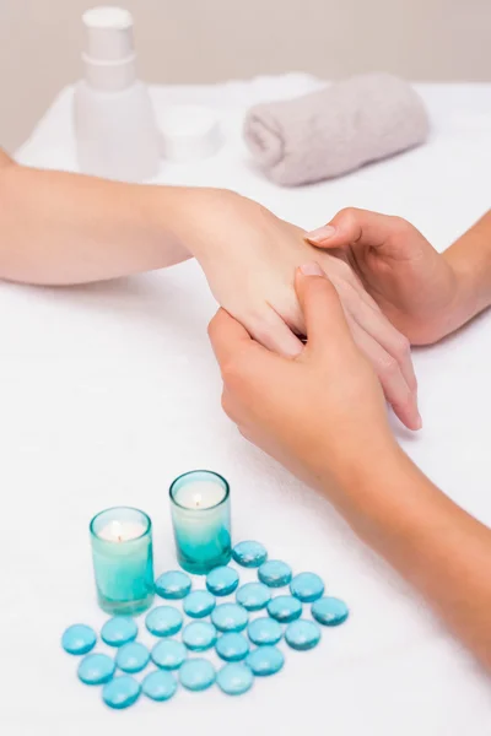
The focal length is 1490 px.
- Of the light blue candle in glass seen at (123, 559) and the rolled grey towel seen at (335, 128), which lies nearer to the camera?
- the light blue candle in glass
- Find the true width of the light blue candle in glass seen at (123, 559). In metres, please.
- 0.035 metres
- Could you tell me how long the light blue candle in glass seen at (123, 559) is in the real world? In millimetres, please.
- 63 millimetres
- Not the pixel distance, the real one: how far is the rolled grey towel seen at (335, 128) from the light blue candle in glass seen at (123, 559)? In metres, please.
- 0.564 metres
